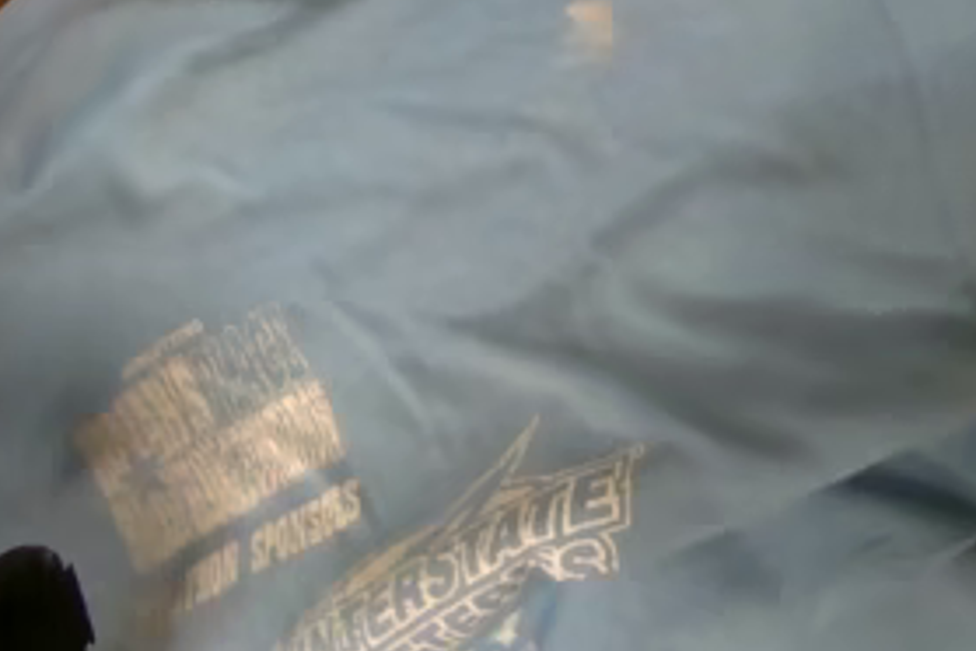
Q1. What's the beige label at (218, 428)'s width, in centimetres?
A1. 5.7 centimetres

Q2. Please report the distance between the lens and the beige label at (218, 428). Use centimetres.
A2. 33.6 centimetres

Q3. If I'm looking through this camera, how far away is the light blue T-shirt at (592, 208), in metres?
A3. 0.294 metres

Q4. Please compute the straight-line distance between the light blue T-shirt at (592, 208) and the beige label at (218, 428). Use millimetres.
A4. 136 millimetres

